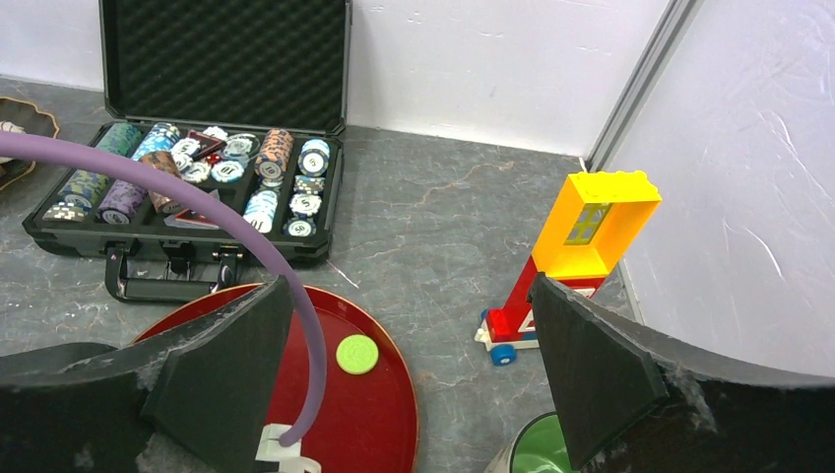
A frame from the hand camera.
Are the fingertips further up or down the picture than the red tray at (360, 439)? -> In the picture, the fingertips appear further up.
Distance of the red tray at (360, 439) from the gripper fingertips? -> Around 12.3 in to the red tray at (360, 439).
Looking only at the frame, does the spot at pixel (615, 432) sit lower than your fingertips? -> Yes.
